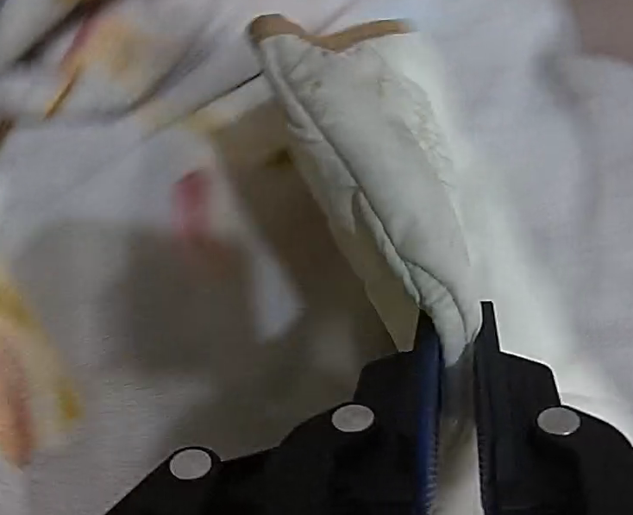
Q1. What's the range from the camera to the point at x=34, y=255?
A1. Looks like 17.0 cm.

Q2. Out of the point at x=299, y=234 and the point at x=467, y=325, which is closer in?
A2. The point at x=467, y=325 is closer to the camera.

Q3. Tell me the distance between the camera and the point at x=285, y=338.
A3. 19.1 cm from the camera.

